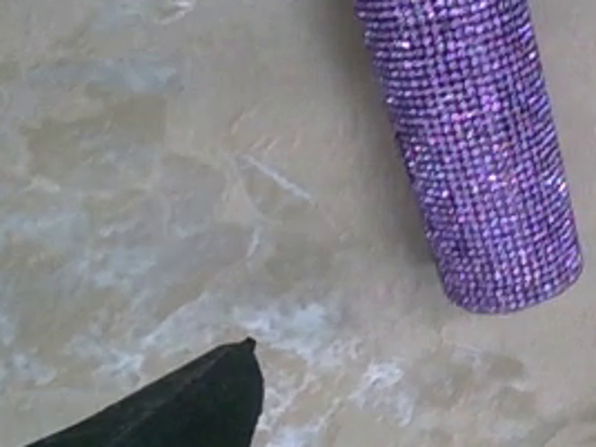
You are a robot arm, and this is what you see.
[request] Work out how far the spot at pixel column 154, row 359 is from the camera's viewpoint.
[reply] 24.8 cm
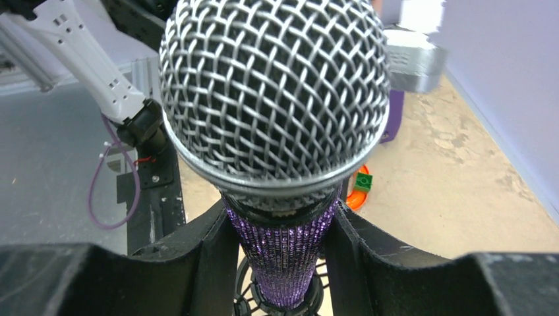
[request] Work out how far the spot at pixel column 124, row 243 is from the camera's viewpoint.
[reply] 53.7 cm
